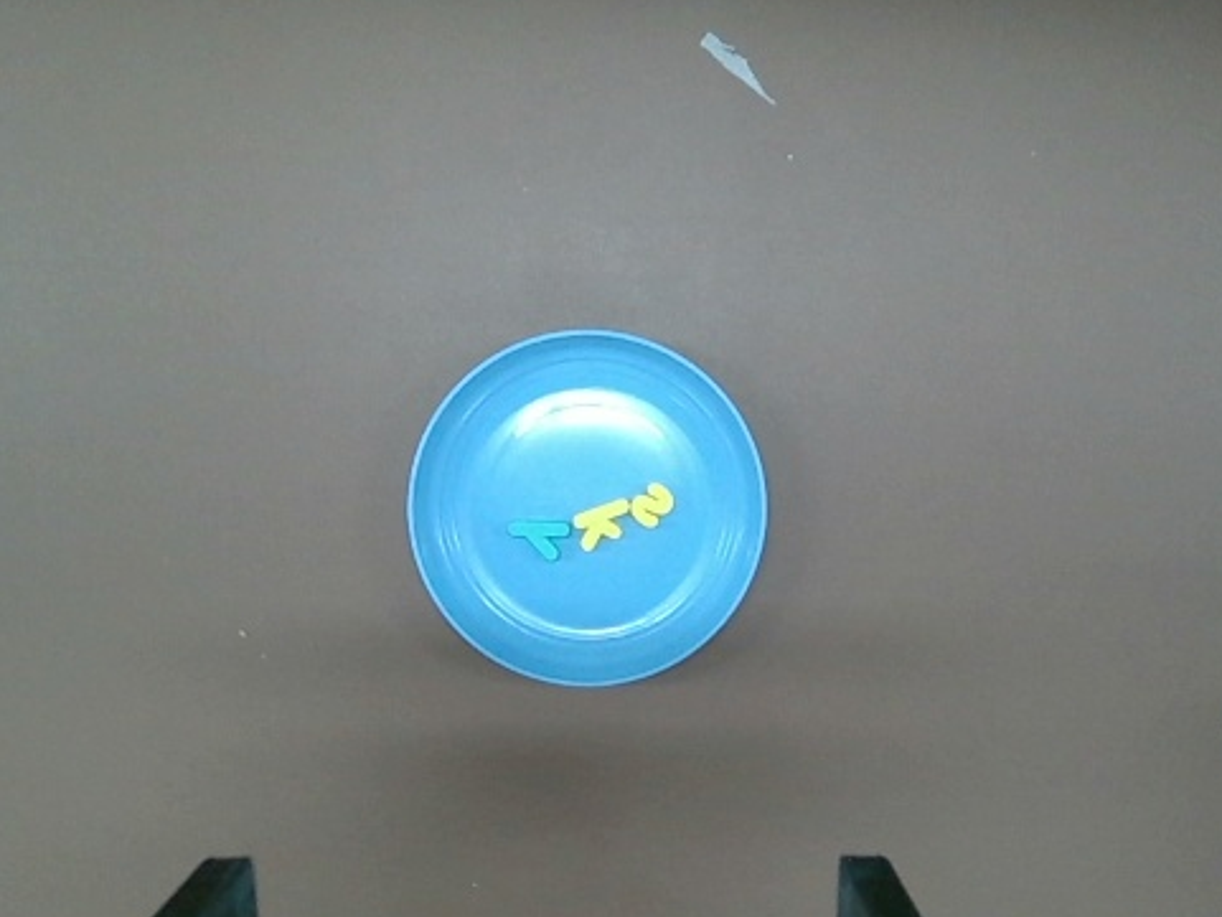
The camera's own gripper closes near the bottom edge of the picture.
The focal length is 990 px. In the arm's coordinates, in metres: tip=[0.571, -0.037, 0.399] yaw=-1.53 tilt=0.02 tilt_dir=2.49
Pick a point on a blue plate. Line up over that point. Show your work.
Blue plate: at (585, 496)
Spot straight below the gripper: (605, 542)
Offset right in the picture ≈ -0.010 m
Offset up in the picture ≈ 0.026 m
Picture right, in the arm's axes = (cos(yaw), sin(yaw)) = (cos(-1.53), sin(-1.53)) = (0.041, -0.999)
Picture up, in the arm's axes = (-sin(yaw), cos(yaw)) = (0.999, 0.041)
Move = offset right × picture right + offset up × picture up = -0.010 × (0.041, -0.999) + 0.026 × (0.999, 0.041) = (0.026, 0.011) m
New position = tip + move = (0.571, -0.037) + (0.026, 0.011) = (0.597, -0.026) m
Length of the move = √(0.026² + 0.011²) = 0.028 m
Lined up before moving (within 0.02 m)? 0.028 ≥ 0.02, so no
